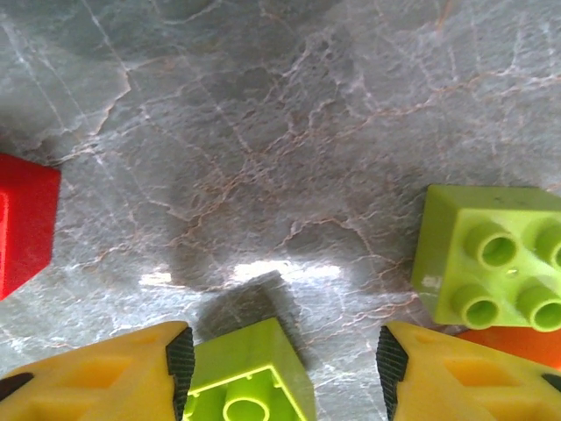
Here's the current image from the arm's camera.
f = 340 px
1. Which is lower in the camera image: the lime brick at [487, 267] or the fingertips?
In the camera image, the fingertips appear lower than the lime brick at [487, 267].
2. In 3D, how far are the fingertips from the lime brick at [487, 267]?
The gap between the jaw tips and the lime brick at [487, 267] is about 53 mm.
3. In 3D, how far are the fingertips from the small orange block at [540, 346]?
The gap between the jaw tips and the small orange block at [540, 346] is about 72 mm.
